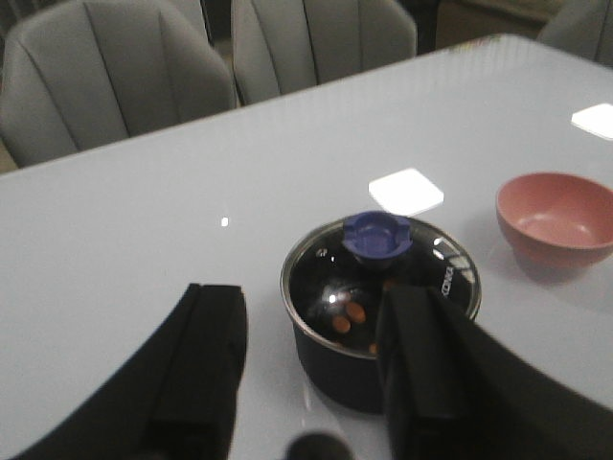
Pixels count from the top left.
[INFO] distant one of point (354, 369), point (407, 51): Point (407, 51).
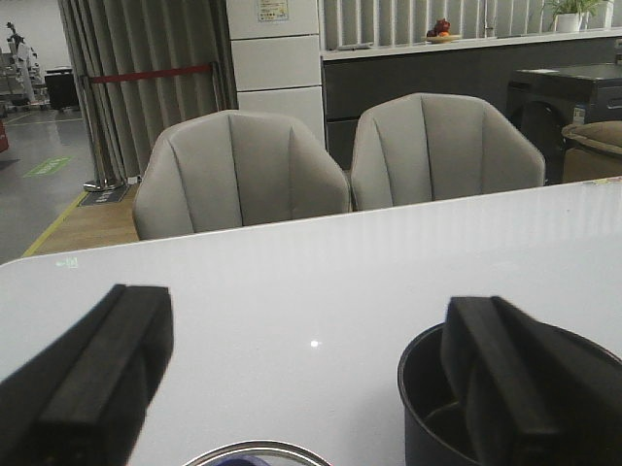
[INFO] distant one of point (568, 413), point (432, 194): Point (432, 194).
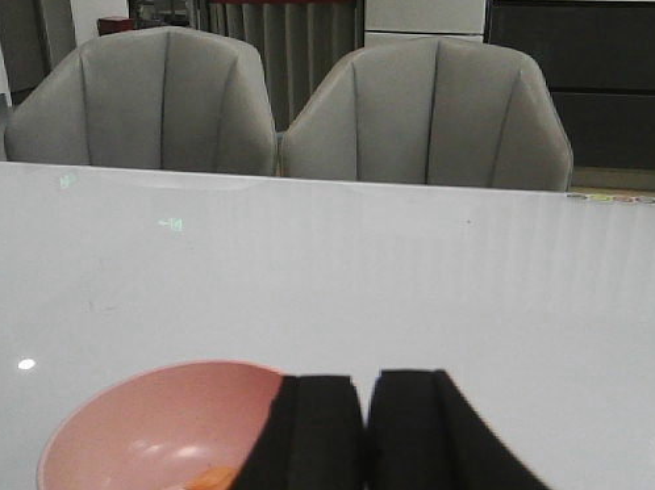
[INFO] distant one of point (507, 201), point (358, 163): Point (358, 163).
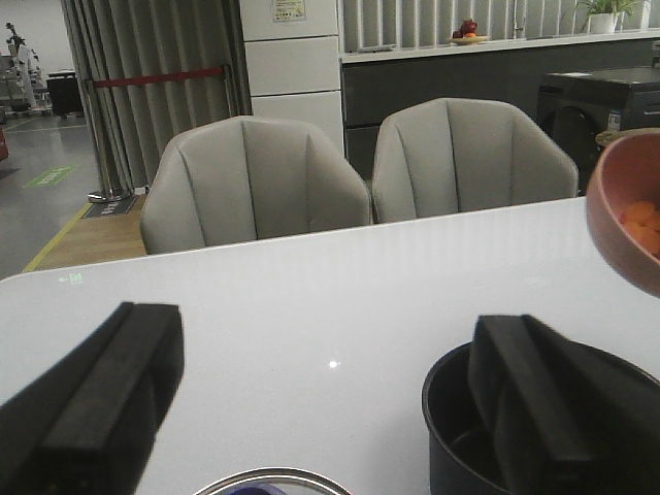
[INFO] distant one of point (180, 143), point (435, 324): Point (180, 143).
